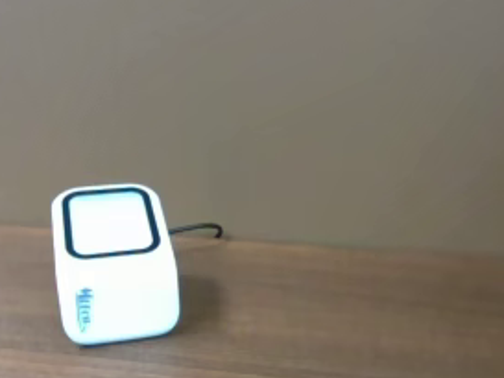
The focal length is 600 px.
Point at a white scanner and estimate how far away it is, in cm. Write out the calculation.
Location: (115, 255)
Edges: (57, 269), (174, 256)
Apparent size = √((174 - 57)² + (269 - 256)²) = 118 px
True size ≈ 8.8 cm
Distance = focal length × true size / apparent size = 600 × 8.8 / 118 = 44.7 cm
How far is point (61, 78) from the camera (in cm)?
58.7
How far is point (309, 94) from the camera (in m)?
0.560
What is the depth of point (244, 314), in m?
0.502
